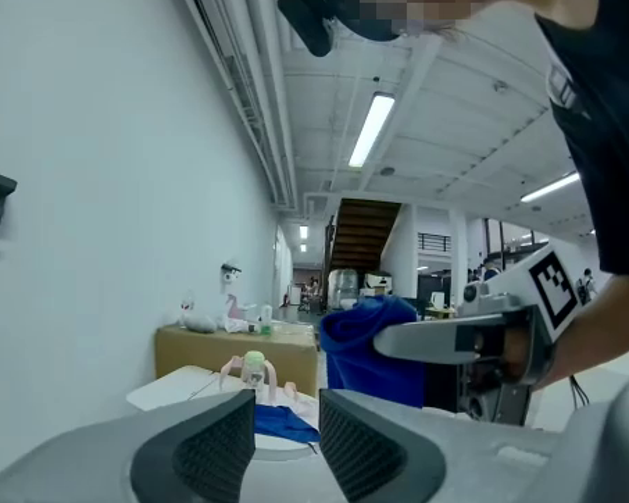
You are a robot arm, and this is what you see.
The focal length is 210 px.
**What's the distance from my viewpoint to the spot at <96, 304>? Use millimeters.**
518

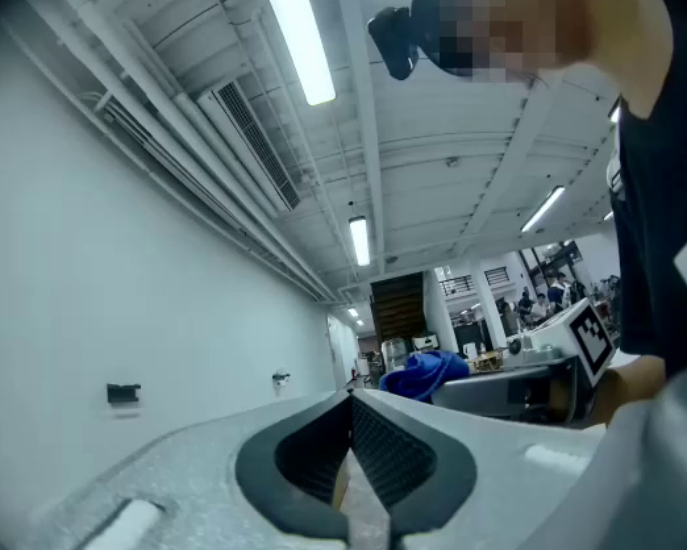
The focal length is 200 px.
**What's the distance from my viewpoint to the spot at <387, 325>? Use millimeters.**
4711

